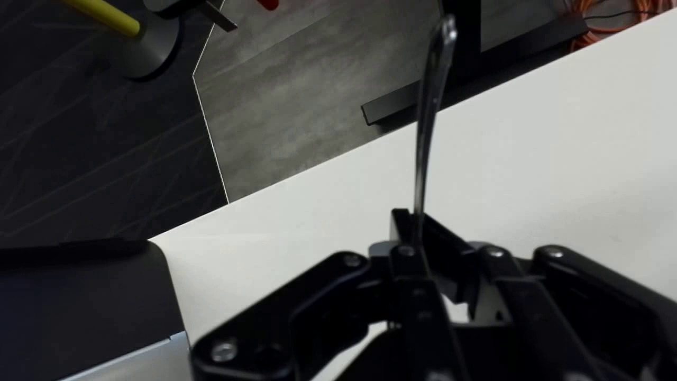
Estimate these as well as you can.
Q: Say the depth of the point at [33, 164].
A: About 174.4 cm
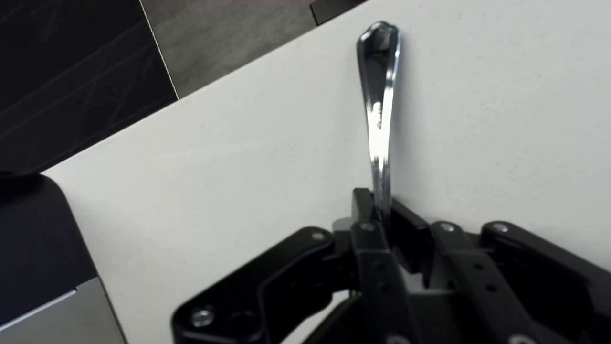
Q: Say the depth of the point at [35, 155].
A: About 154.9 cm
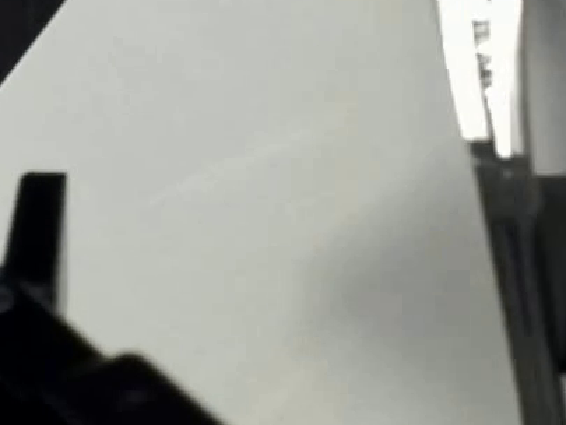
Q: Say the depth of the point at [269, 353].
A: About 21.8 cm
